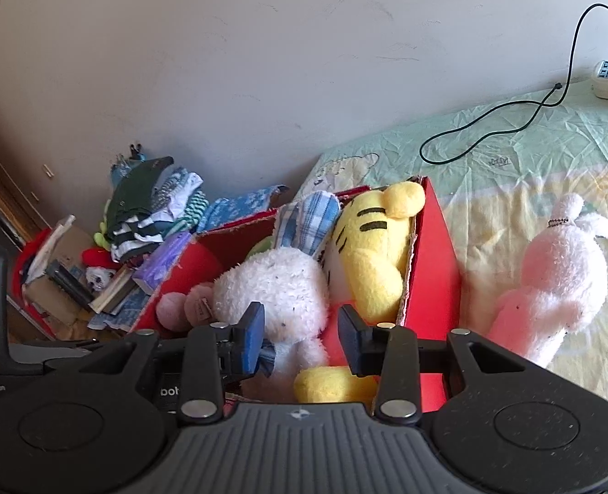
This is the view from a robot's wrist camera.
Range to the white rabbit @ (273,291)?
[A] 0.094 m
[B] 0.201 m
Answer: [B]
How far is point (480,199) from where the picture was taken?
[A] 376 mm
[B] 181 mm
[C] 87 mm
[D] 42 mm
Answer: [A]
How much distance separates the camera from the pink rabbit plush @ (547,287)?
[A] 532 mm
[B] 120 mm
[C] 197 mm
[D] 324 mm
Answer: [C]
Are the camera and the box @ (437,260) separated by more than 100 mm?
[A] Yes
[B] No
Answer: [A]
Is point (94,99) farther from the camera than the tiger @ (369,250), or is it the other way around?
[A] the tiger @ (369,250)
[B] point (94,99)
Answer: [B]
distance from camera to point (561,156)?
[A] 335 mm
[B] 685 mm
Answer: [A]
